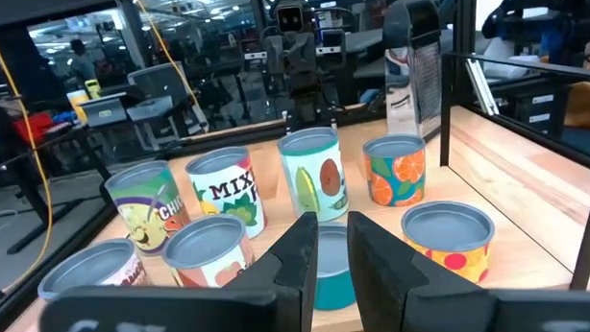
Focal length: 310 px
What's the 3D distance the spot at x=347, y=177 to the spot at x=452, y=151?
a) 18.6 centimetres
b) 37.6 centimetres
a
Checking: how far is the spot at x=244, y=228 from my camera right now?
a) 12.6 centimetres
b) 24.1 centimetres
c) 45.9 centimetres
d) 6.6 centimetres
b
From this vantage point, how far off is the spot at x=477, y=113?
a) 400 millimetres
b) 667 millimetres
b
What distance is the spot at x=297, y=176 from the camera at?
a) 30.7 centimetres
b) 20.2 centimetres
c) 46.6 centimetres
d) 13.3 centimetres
a
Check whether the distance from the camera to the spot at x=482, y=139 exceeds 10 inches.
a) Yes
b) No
a
